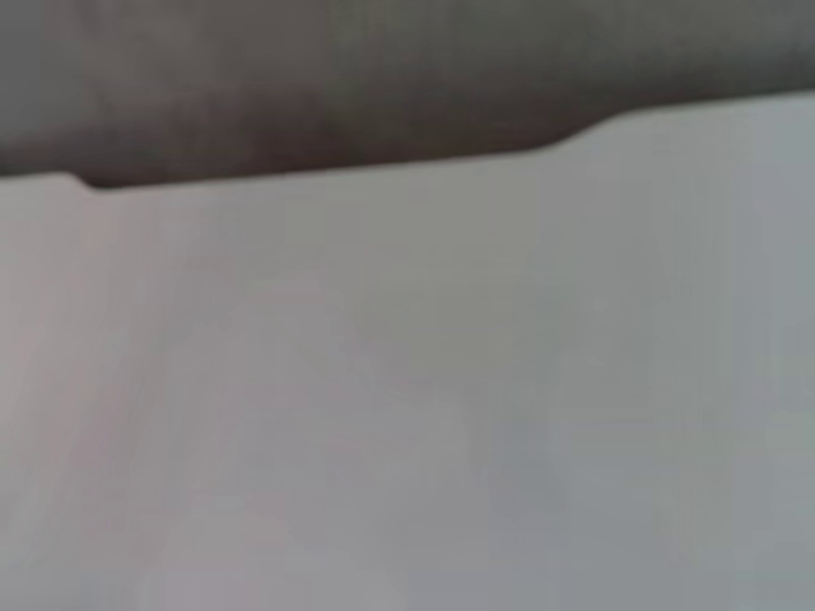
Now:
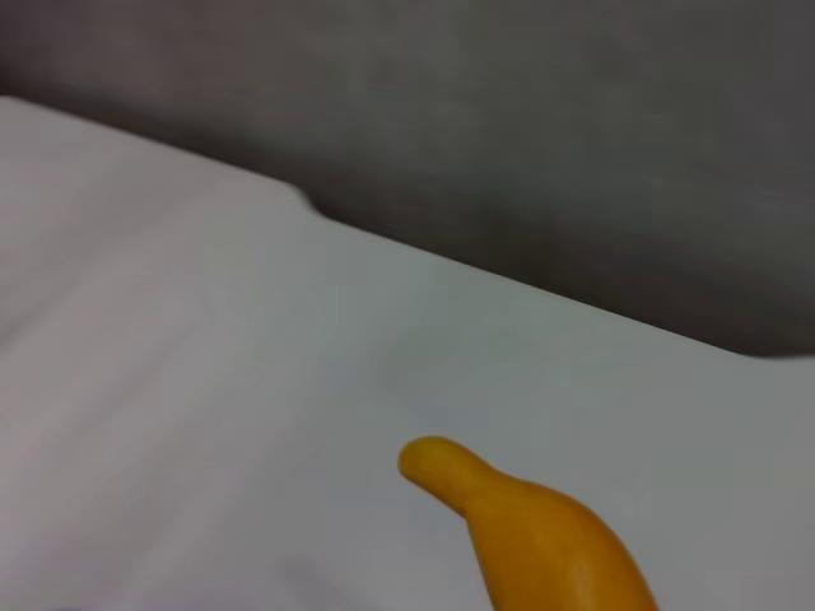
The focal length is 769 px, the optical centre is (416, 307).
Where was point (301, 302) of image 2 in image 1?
[52, 303]
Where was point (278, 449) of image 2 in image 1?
[59, 458]
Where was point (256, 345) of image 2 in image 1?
[15, 366]
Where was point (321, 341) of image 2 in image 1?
[81, 333]
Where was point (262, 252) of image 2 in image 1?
[3, 272]
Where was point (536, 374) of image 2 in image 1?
[303, 267]
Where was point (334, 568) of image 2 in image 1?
[142, 547]
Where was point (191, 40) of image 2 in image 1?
out of view
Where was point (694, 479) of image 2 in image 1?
[474, 295]
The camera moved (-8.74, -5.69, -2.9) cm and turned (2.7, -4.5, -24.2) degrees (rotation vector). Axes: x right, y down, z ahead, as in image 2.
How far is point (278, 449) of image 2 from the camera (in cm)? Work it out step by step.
Same point in image 1: (59, 458)
Lens distortion: small
With the camera's turn undone = (59, 458) rotated by (-2.7, 4.5, 24.2) degrees = (90, 346)
Parallax in x = 90 − 278 = -188 px
Pixels from centre = 90 − 416 = -326 px
Depth = (focal length × move right − pixels from centre × move ahead) ÷ parallax = (769 × (-8.74) − (-326) × (-2.9)) ÷ (-188) = (-6721.06 − 945.4) ÷ (-188) = -7666.46 ÷ (-188) = 40.8 cm
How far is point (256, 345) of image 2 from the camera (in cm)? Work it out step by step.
Same point in image 1: (15, 366)
Lens distortion: small
With the camera's turn undone = (15, 366) rotated by (-2.7, 4.5, 24.2) degrees = (91, 247)
Parallax in x = 91 − 256 = -165 px
Pixels from centre = 91 − 416 = -325 px
Depth = (focal length × move right − pixels from centre × move ahead) ÷ parallax = (769 × (-8.74) − (-325) × (-2.9)) ÷ (-165) = (-6721.06 − 942.5) ÷ (-165) = -7663.56 ÷ (-165) = 46.4 cm
